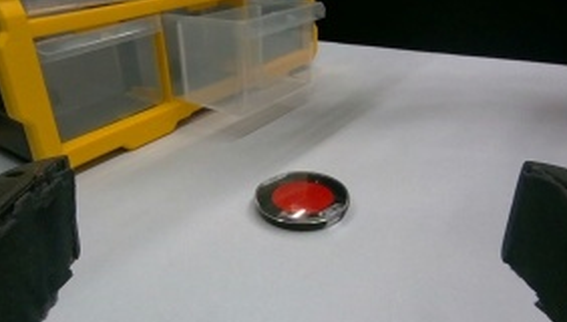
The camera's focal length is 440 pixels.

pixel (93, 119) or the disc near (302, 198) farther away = Pixel (93, 119)
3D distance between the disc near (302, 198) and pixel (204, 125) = 6.7 inches
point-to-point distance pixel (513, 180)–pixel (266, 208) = 7.0 inches
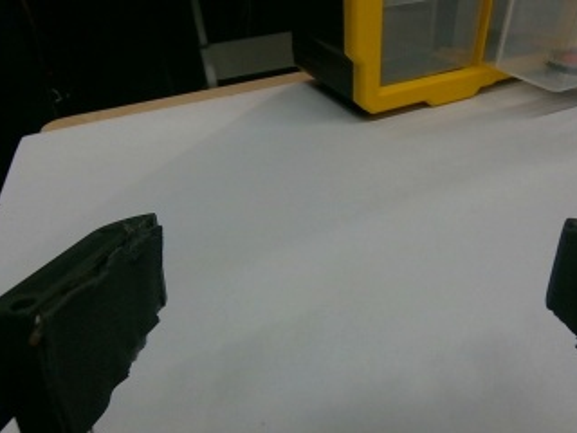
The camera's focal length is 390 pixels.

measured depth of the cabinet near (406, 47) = 13.0 inches
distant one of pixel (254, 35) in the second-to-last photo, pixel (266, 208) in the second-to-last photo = Pixel (254, 35) in the second-to-last photo
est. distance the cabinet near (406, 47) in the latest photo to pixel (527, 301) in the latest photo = 9.6 inches
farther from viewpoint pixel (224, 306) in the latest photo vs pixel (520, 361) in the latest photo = Pixel (224, 306) in the latest photo
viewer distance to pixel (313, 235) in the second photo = 8.9 inches
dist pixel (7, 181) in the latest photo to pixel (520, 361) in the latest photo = 14.1 inches
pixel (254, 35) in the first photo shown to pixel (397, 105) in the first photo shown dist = 7.3 inches
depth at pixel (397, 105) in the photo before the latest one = 18.1 inches
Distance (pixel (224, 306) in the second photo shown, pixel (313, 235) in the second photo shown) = 2.6 inches
